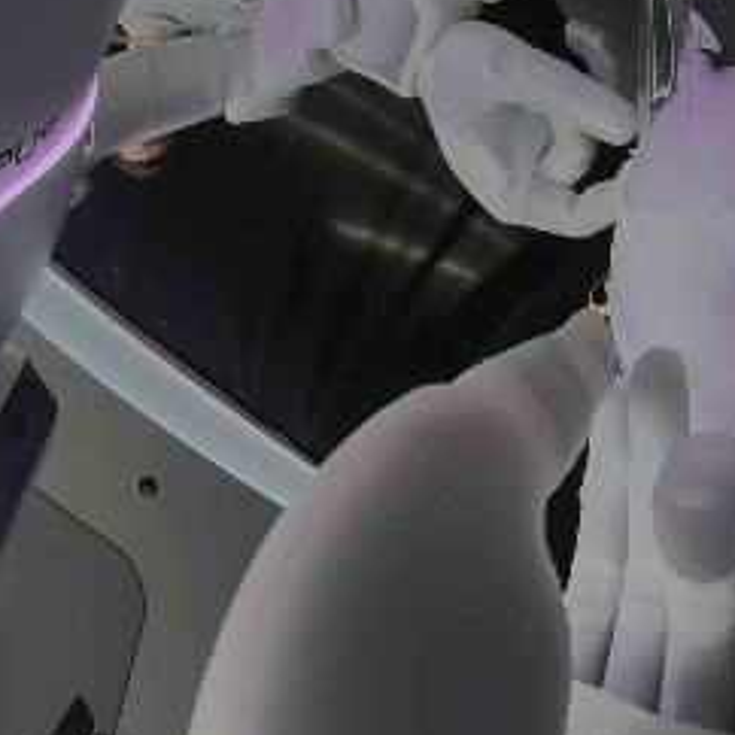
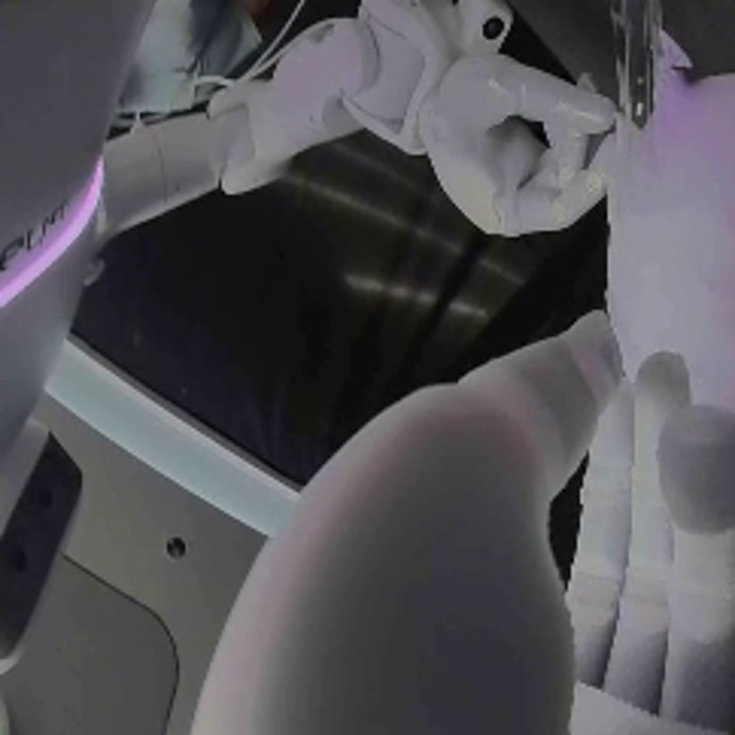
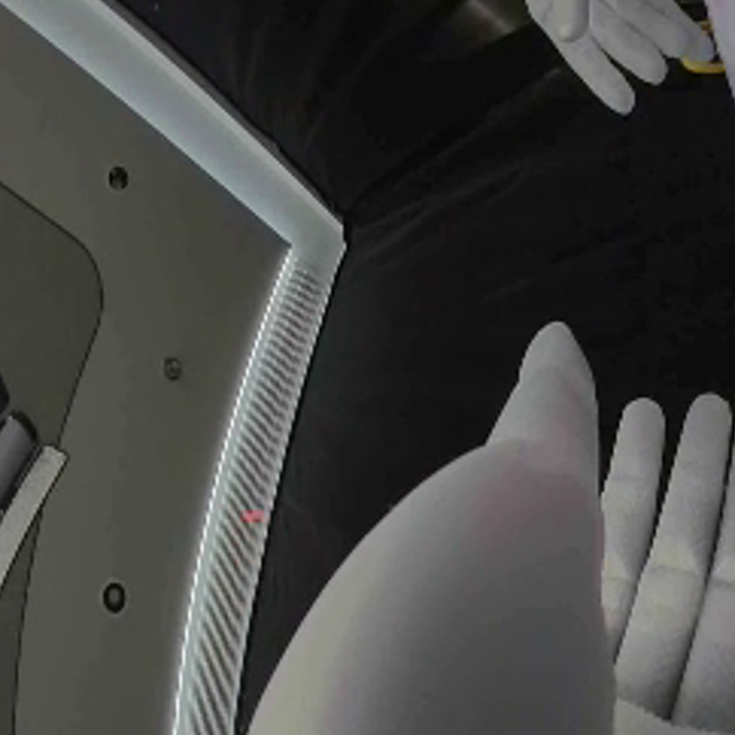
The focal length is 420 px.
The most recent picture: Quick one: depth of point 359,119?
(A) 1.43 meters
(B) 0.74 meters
(A)
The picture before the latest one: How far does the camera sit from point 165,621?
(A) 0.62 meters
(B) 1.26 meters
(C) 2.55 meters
(B)
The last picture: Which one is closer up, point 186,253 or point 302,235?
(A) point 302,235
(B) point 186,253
(B)
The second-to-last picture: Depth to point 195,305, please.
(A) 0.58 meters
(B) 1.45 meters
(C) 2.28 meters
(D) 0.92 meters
(B)
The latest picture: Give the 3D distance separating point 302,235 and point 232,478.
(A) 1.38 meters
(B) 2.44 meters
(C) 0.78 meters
(C)
